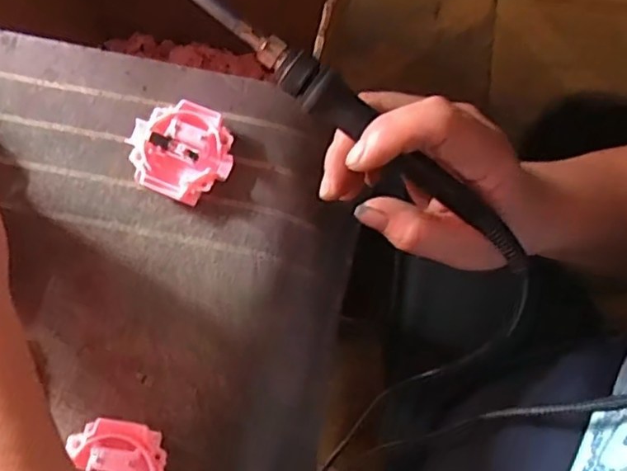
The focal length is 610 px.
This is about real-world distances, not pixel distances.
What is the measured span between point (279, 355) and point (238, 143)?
0.385ft

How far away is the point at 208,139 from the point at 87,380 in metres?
0.14

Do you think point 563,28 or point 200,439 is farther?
point 563,28

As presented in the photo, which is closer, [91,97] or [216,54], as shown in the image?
[91,97]

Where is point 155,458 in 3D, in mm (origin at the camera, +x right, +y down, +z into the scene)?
(-73, 103, 278)

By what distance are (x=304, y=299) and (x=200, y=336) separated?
6.3 centimetres

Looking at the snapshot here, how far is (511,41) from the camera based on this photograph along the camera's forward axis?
120.3 centimetres

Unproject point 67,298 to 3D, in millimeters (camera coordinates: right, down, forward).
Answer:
(-127, 32, 308)

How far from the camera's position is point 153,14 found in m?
0.95

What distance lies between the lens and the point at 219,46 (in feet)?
3.28

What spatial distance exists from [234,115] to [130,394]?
0.523 ft

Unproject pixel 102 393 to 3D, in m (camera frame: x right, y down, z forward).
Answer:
(-0.104, 0.078, 0.296)

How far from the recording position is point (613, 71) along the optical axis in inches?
48.50

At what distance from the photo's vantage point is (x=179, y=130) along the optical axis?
323 millimetres

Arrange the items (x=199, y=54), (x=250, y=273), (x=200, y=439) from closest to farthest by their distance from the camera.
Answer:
(x=200, y=439), (x=250, y=273), (x=199, y=54)

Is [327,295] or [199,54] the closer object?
[327,295]

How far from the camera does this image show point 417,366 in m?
0.58

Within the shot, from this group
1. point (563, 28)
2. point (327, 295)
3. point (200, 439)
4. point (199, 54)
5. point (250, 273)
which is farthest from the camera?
point (563, 28)

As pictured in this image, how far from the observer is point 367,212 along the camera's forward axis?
0.30 metres

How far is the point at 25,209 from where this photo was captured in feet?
1.05

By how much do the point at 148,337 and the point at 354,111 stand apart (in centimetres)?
15.0

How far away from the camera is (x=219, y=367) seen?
0.30 m

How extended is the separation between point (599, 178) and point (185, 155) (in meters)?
0.24
